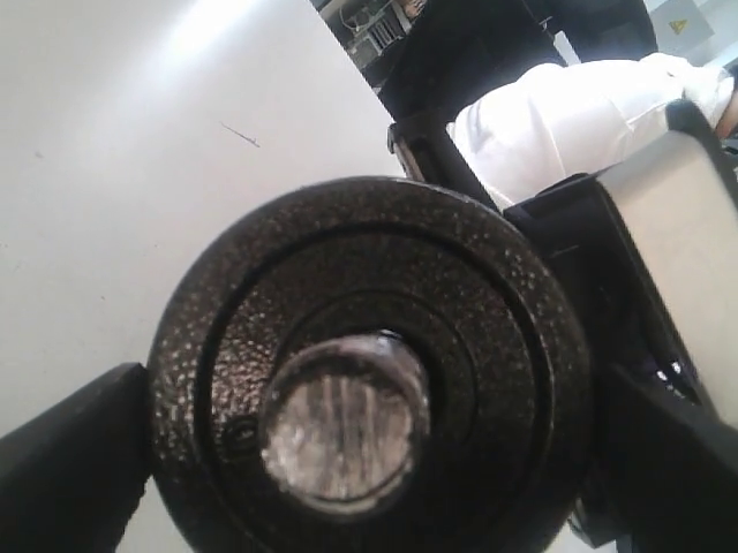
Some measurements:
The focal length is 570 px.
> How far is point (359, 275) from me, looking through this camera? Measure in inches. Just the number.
4.5
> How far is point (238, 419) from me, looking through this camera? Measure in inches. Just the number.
4.4
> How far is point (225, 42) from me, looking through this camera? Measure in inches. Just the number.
19.2
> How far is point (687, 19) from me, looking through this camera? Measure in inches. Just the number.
116.6
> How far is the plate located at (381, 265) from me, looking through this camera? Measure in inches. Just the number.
4.5
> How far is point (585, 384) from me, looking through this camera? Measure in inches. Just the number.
4.4
